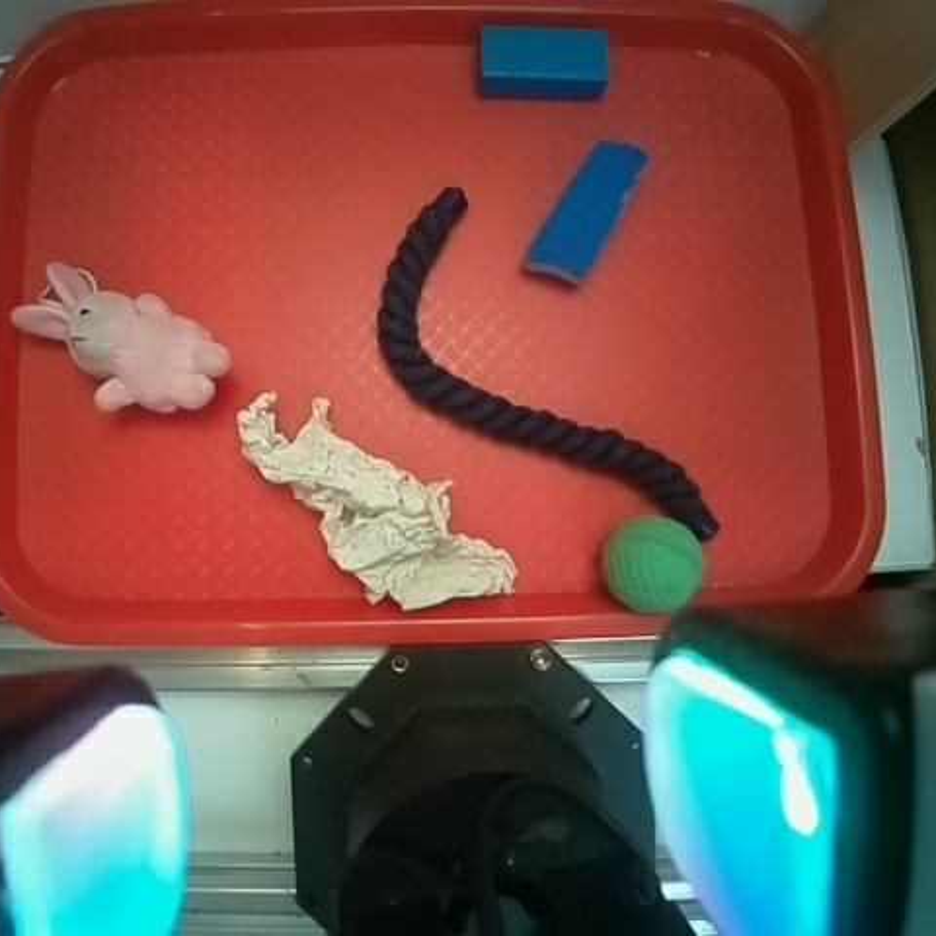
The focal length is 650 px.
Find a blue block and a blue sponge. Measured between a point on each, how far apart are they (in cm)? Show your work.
Blue block: pixel (545, 61), depth: about 29.1 cm
Blue sponge: pixel (587, 213), depth: about 27.9 cm
Difference across the image: about 8.0 cm
Depth difference = 29.1 - 27.9 = 1.2 cm
Distance = sqrt(difference across the image^2 + depth difference^2) = sqrt(8.0^2 + 1.2^2) = 8.1 cm
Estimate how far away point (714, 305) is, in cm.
29.6
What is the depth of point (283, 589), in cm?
28.1
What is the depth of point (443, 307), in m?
0.29
